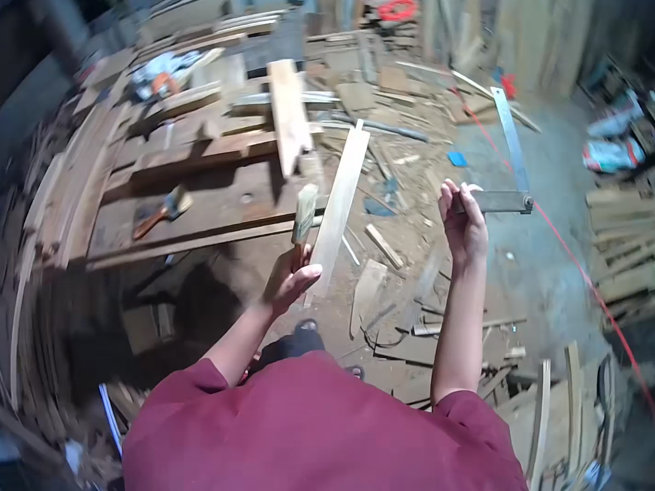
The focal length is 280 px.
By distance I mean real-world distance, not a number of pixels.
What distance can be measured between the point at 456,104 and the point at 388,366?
5.686ft

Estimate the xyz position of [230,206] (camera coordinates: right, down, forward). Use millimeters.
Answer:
(-229, -92, 636)

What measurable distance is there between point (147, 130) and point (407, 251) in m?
1.31

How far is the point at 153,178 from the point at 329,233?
1.743ft

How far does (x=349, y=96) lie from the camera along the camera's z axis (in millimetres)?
1679

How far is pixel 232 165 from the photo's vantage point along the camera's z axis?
2.091 feet

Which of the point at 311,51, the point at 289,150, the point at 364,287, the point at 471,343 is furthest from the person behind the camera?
the point at 311,51

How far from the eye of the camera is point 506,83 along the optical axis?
167.6 cm

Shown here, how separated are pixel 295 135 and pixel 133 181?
1.521 feet

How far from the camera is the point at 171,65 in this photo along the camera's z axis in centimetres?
83.6

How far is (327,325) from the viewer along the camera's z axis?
137.3 cm

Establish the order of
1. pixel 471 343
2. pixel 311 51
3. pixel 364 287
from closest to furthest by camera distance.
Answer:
1. pixel 471 343
2. pixel 364 287
3. pixel 311 51

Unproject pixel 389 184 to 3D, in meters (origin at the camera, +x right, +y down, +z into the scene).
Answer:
(0.352, -0.351, 1.570)

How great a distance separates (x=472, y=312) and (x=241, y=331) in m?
0.36

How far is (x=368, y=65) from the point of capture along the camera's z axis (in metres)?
1.70

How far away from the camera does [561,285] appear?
133.6 centimetres

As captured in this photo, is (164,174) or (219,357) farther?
(164,174)

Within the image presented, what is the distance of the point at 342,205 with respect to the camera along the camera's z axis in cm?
42.3

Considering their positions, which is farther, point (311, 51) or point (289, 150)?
point (311, 51)

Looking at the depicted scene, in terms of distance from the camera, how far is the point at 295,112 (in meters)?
0.63

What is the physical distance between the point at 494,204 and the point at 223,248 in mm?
1303

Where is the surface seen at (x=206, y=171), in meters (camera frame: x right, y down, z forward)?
(-0.294, -0.179, 0.630)
